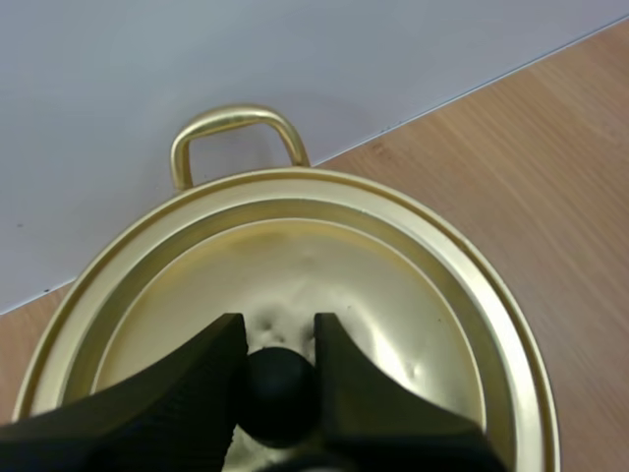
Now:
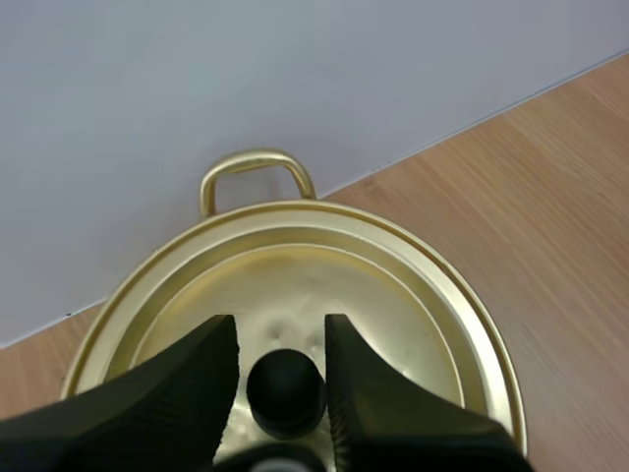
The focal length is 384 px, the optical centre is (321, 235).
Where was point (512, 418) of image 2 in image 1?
[541, 419]
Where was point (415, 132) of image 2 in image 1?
[426, 88]
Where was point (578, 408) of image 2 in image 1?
[608, 394]
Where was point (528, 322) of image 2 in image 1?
[552, 299]
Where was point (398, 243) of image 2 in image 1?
[407, 215]
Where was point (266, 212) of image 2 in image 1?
[254, 183]
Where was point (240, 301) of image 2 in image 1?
[226, 285]
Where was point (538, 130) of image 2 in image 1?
[566, 82]
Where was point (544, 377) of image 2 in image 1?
[570, 359]
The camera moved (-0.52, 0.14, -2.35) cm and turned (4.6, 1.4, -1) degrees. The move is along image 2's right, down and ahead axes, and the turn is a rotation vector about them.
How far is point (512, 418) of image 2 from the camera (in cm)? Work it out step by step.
Match in image 1: (541, 419)
Lens distortion: small
Corrected for the turn = (541, 419) rotated by (-4.6, -1.4, 1) degrees = (534, 460)
Disparity in y = 460 - 418 = 42 px
Pixels from centre = 460 - 235 = 225 px
Depth = (focal length * move down - pixels from centre * move ahead) / disparity = (384 * 0.14 - 225 * (-2.35)) / 42 = (53.76 - (-528.75)) / 42 = 582.51 / 42 = 13.9 cm
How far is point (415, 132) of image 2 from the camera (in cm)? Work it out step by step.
Match in image 1: (426, 88)
Lens distortion: small
Corrected for the turn = (426, 88) rotated by (-4.6, -1.4, 1) degrees = (416, 125)
Disparity in y = 125 - 132 = -7 px, too small to triangulate
Estimated depth ~ 26.9 cm
